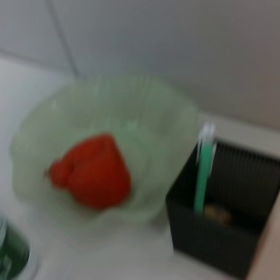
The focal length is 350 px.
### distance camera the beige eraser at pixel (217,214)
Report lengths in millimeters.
355 millimeters

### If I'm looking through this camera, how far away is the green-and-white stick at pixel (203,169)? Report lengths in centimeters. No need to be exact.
29 centimeters

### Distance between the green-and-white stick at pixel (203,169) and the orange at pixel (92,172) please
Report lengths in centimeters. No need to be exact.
11 centimeters

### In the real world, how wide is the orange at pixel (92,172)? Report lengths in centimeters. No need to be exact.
7 centimeters

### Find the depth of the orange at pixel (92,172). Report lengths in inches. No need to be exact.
14 inches

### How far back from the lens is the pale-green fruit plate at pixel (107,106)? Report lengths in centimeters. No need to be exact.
45 centimeters

